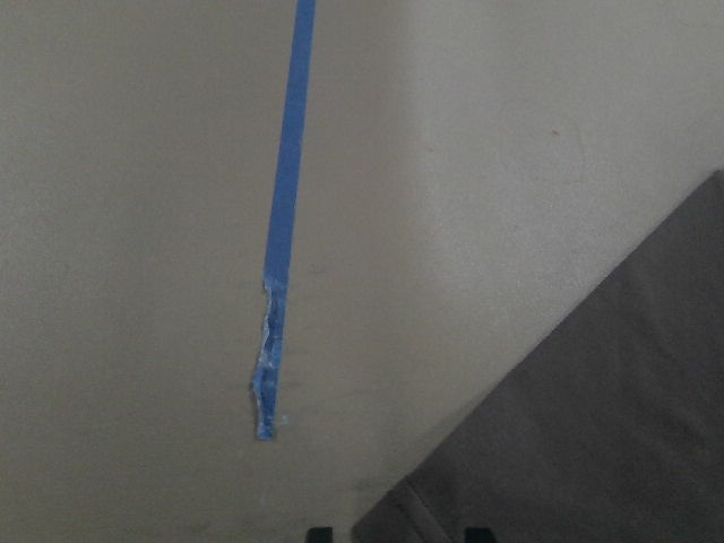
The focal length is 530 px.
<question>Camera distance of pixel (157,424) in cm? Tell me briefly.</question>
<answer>Maybe 17.8 centimetres.</answer>
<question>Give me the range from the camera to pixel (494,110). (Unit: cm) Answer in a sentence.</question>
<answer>It's 24.9 centimetres away.</answer>
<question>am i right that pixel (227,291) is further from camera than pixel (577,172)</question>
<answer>no</answer>
